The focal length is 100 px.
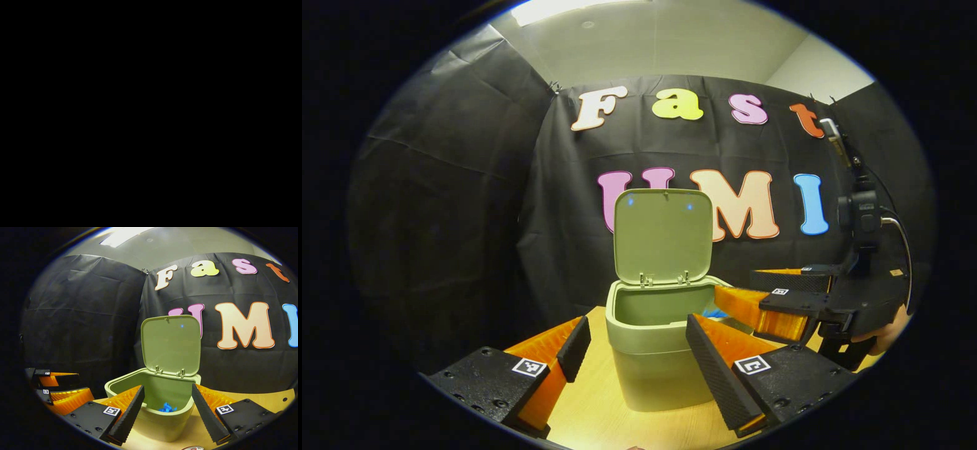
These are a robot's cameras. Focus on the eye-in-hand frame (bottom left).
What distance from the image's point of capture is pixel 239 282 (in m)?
0.34

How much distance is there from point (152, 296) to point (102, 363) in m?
0.85

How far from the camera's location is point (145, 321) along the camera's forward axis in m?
0.33

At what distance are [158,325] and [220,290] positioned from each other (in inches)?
21.25

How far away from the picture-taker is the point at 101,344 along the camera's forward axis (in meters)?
0.78

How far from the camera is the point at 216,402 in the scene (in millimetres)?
70

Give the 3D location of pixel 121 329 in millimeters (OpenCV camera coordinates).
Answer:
(-263, -96, 901)

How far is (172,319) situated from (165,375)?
0.21m

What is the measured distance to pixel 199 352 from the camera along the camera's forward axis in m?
0.25

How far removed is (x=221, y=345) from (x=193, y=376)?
35.0 centimetres

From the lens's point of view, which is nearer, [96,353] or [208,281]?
[208,281]

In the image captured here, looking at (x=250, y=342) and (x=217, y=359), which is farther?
(x=217, y=359)

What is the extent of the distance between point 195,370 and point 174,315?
0.20 metres

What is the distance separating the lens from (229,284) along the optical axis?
394mm

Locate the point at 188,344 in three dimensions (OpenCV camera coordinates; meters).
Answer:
(0.113, 0.022, 0.267)

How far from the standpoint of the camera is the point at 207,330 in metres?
0.52

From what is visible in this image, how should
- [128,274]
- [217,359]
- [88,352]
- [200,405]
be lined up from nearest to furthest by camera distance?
[200,405] → [217,359] → [88,352] → [128,274]

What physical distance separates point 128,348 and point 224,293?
0.96m

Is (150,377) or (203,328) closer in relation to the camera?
(150,377)

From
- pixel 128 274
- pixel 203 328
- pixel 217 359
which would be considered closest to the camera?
pixel 217 359

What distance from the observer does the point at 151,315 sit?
0.89m

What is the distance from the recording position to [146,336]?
1.109 feet

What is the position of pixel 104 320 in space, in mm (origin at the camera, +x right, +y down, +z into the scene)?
(-397, -176, 804)
